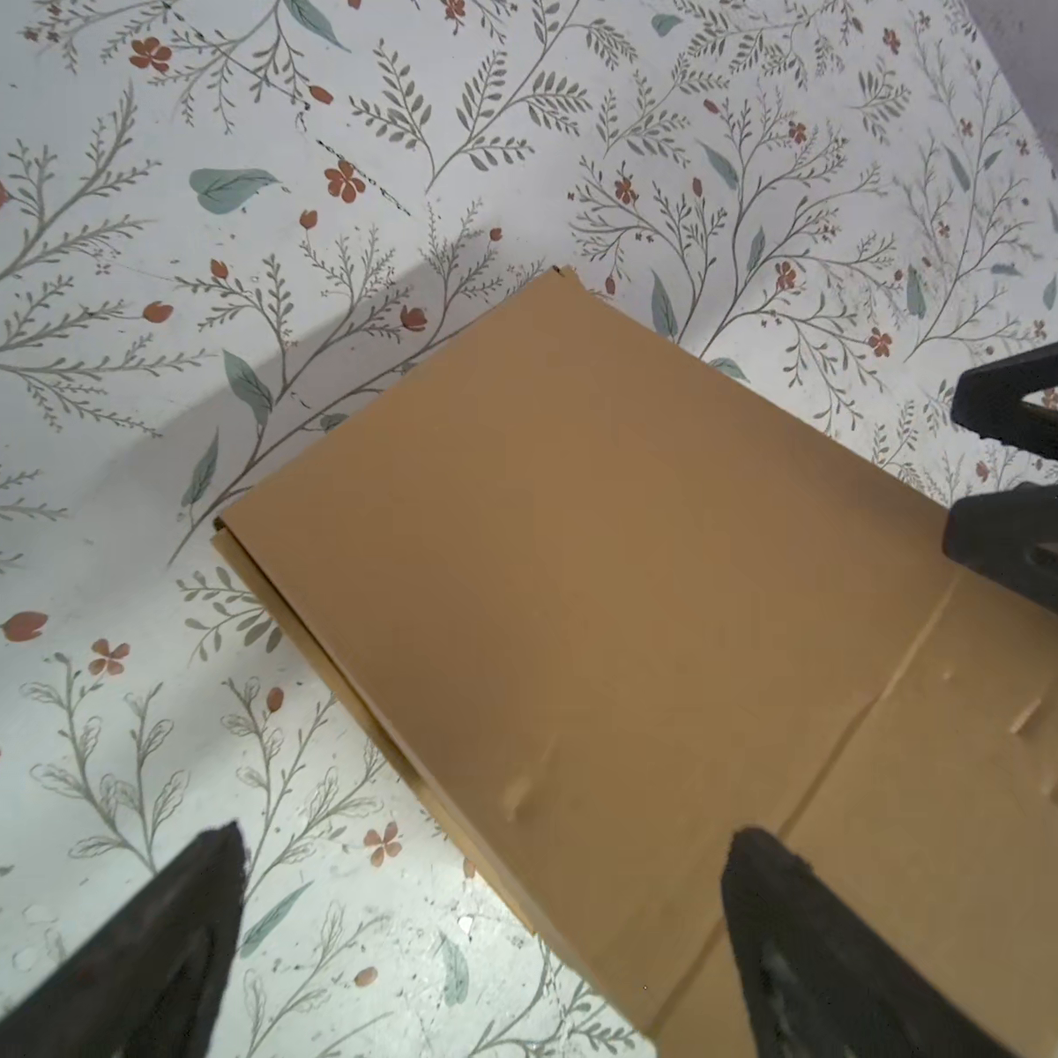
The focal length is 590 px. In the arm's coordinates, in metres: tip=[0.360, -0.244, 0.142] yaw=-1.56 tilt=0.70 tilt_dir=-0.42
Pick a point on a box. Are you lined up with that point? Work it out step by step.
Box: at (648, 629)
Where the gripper would land if lowered straight down: (372, 724)
Offset right in the picture ≈ 0.057 m
Offset up in the picture ≈ 0.033 m
Picture right, in the arm's axes = (cos(yaw), sin(yaw)) = (cos(-1.56), sin(-1.56)) = (0.011, -1.000)
Picture up, in the arm's axes = (-sin(yaw), cos(yaw)) = (1.000, 0.011)
Move = offset right × picture right + offset up × picture up = 0.057 × (0.011, -1.000) + 0.033 × (1.000, 0.011) = (0.034, -0.057) m
Target = tip + move = (0.360, -0.244) + (0.034, -0.057) = (0.394, -0.301) m
Distance to move = √(0.034² + (-0.057)²) = 0.066 m
Lined up (within 0.02 m)? 0.066 ≥ 0.02, so no
